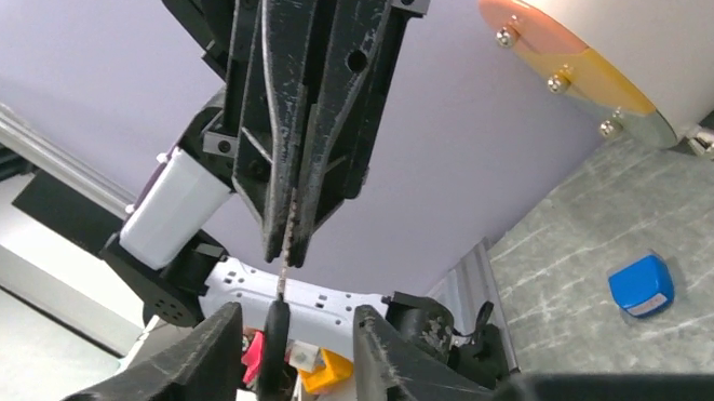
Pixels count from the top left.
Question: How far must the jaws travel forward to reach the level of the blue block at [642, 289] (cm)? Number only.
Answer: 15

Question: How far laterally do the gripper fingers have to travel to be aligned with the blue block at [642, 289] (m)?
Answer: right 0.28

